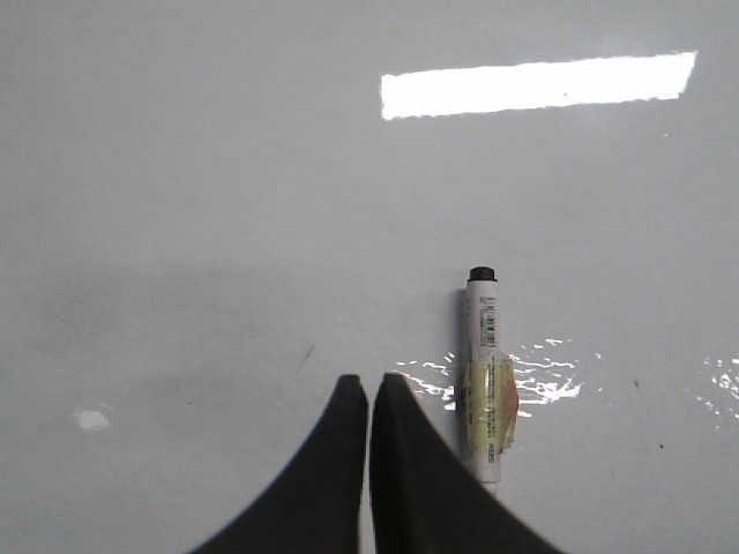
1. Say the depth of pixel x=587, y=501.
around 30.5 cm
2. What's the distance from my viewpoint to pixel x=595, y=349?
around 31.6 cm
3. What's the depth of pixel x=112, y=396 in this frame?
around 30.7 cm
